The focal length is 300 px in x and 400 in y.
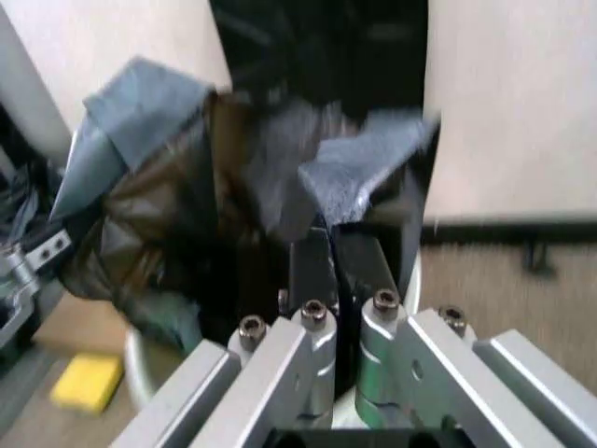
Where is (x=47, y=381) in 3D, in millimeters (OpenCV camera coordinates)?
(-499, 237, 604)

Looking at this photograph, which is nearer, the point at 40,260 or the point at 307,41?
the point at 40,260

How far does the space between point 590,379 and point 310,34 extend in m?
0.525

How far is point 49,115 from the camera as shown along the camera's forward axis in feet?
2.976

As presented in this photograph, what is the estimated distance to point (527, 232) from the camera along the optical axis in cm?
53.5

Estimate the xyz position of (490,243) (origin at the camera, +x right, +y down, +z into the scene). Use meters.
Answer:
(0.366, 0.026, 0.559)

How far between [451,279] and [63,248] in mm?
559

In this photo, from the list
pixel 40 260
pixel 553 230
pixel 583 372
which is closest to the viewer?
pixel 40 260

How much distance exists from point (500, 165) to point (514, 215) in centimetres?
8.7

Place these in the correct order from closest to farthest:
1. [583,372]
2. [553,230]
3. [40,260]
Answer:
[40,260] → [583,372] → [553,230]

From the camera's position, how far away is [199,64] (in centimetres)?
53.4

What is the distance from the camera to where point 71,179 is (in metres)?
0.223

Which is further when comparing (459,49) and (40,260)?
(459,49)

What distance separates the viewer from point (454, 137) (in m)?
0.488

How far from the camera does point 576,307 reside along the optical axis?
1.515 ft

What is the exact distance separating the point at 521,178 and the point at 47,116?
121.6 cm

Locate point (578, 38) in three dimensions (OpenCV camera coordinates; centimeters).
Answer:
(37.0, -18.1, 38.9)

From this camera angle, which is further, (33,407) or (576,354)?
(33,407)

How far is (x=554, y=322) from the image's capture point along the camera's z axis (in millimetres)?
457

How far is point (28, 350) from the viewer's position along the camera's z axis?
65.8 cm

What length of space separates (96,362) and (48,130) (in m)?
0.678

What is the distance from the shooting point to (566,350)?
429 millimetres

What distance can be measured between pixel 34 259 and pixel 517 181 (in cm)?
62.9
